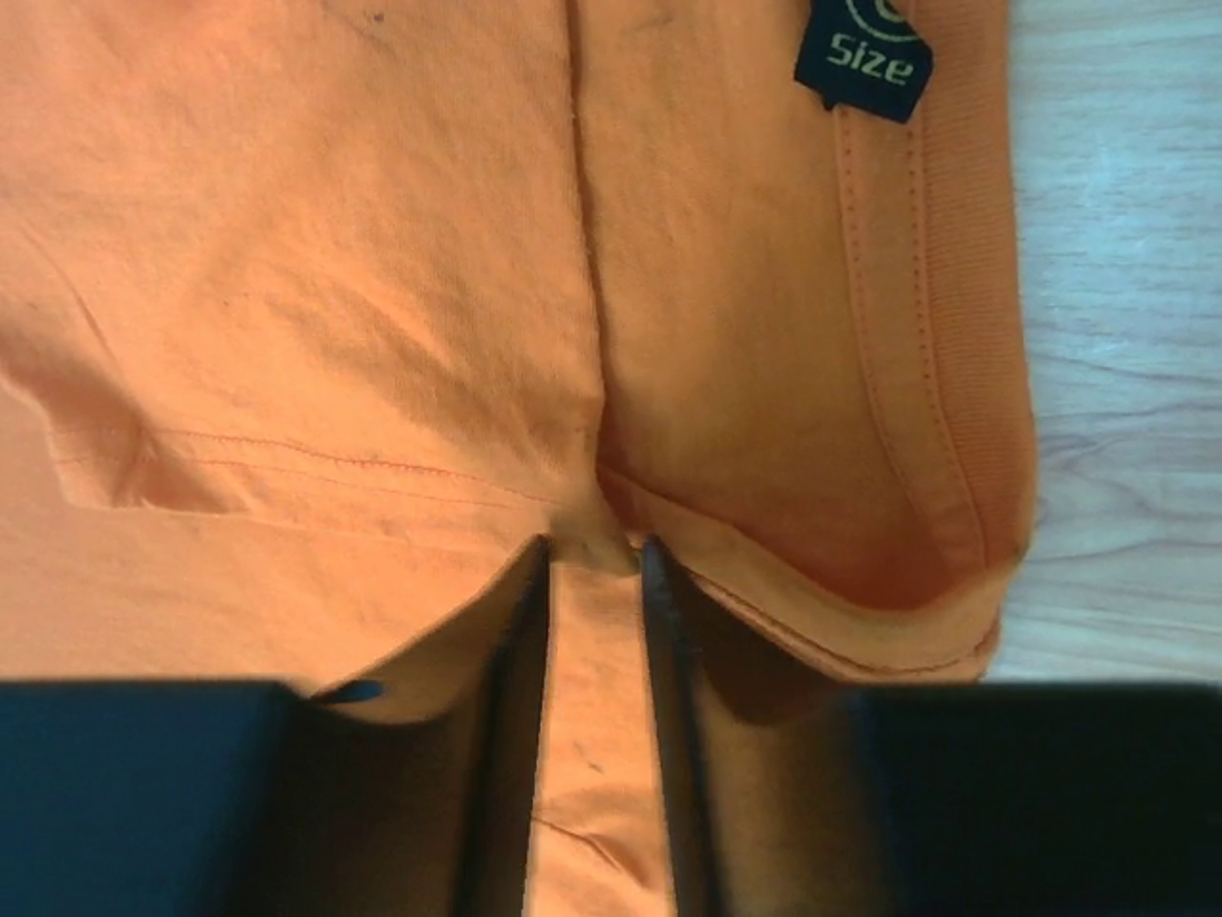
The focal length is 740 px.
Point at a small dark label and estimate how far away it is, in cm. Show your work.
Location: (863, 58)
Endpoints: (802, 43), (933, 69)
Apparent span = √((933 - 802)² + (69 - 43)²) = 134 px
Physical span ≈ 1.6 cm
Distance = focal length × physical span / apparent span = 740 × 1.6 / 134 = 8.8 cm
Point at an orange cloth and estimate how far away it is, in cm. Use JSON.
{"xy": [461, 277], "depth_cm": 13.4}
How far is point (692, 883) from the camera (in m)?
0.082
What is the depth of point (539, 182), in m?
0.120
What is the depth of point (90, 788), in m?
0.031
